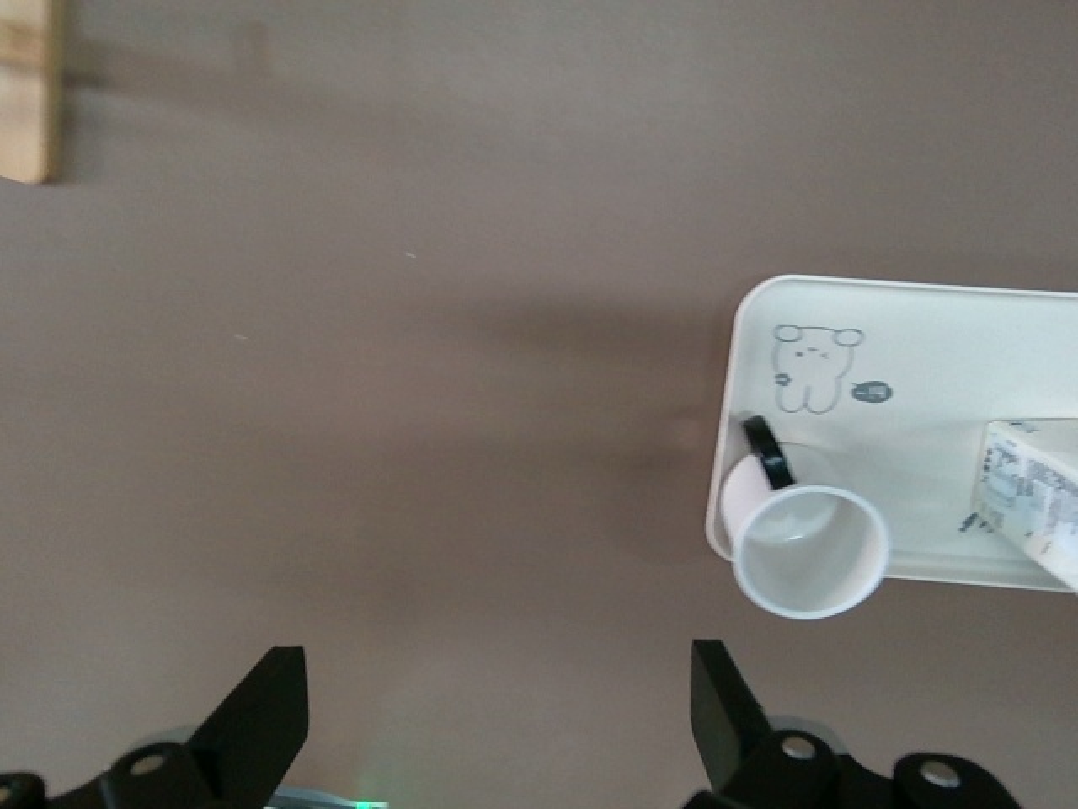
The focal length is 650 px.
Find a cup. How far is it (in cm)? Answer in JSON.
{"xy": [811, 543], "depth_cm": 48.6}
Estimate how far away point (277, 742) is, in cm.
13.3
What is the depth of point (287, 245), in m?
0.454
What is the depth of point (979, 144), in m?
0.397
